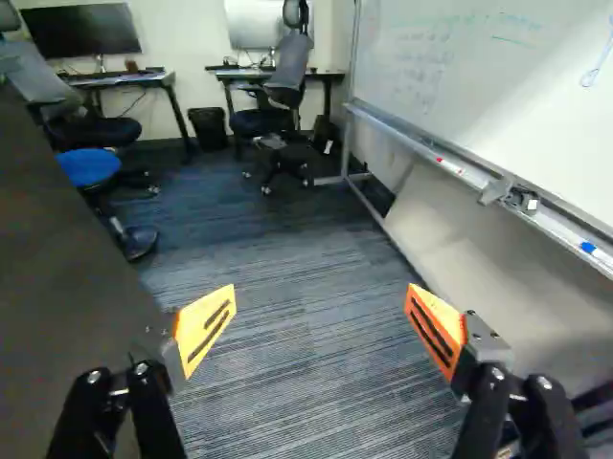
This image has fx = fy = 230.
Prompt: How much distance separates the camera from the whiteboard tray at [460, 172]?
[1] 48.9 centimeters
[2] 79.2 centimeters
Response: 2

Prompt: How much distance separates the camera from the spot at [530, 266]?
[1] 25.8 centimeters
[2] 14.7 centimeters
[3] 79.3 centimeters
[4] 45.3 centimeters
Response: 3

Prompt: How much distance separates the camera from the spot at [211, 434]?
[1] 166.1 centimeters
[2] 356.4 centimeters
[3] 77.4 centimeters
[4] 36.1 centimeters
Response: 3

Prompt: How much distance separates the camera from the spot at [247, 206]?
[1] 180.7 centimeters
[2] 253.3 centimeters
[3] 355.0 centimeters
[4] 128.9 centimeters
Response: 1

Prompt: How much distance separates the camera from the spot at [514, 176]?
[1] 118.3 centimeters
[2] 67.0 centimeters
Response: 2

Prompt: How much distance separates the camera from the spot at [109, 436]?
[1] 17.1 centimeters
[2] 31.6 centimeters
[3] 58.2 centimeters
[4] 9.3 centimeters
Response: 4

